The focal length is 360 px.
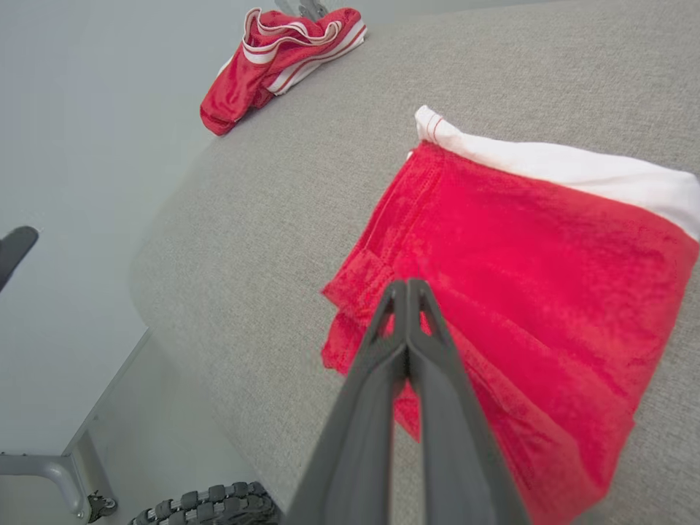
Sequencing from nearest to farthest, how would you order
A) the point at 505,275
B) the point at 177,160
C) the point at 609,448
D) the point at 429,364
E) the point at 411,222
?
the point at 429,364 → the point at 609,448 → the point at 505,275 → the point at 411,222 → the point at 177,160

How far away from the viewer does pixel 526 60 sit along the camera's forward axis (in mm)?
286

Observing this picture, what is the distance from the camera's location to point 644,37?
0.782ft

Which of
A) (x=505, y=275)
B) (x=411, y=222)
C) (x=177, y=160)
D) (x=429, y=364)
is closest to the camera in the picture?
(x=429, y=364)

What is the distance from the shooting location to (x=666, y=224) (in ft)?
0.44

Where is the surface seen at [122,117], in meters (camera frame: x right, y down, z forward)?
(-0.491, -0.313, 0.821)

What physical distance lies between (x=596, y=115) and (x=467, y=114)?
9.7 centimetres

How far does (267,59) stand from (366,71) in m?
0.14

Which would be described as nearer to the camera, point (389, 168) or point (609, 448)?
point (609, 448)

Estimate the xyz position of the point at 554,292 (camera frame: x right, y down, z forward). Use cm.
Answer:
(9.3, 1.4, 15.5)

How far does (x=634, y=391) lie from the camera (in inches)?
5.22

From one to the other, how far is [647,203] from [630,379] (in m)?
0.07

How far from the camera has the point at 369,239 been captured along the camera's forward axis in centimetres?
20.9

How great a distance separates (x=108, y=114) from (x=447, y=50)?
30.05 inches

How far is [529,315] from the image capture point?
157 millimetres

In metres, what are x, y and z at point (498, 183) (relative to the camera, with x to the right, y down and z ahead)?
(0.073, -0.039, 0.170)

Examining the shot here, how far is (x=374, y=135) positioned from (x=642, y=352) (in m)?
0.28

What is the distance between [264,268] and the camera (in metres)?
0.34

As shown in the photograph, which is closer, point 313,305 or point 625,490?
point 625,490

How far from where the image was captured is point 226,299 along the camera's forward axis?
357 mm

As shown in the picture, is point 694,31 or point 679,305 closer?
point 679,305

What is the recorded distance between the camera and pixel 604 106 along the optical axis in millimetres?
223

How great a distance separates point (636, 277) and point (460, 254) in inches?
3.11
